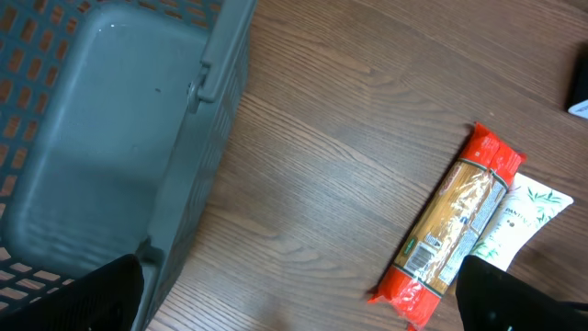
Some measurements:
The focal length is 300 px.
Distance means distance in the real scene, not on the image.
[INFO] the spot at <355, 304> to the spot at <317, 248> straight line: 98mm
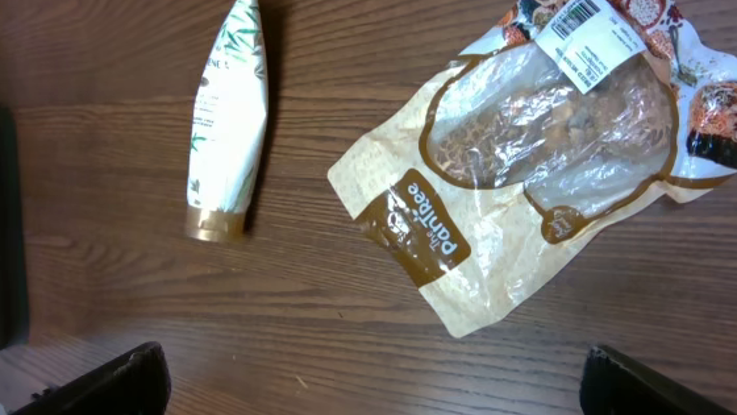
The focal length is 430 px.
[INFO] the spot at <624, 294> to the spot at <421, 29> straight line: 219mm
